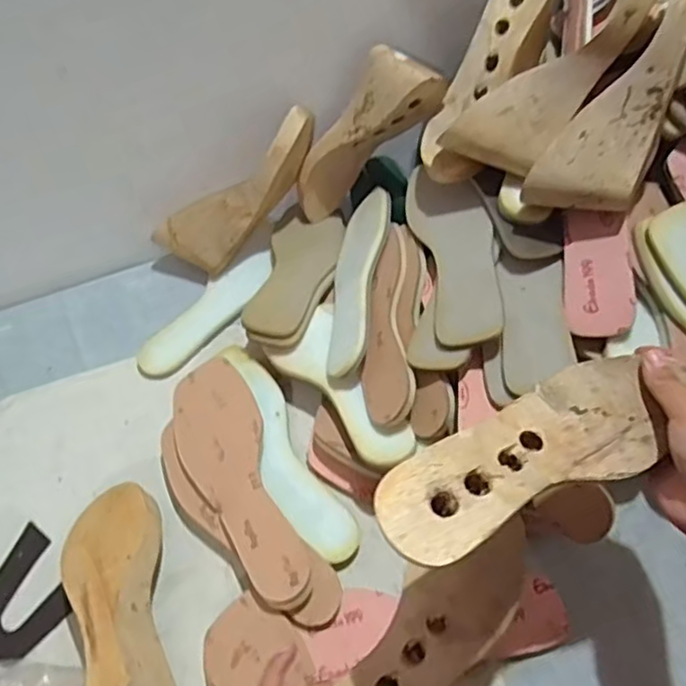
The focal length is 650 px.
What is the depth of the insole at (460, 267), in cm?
62.4
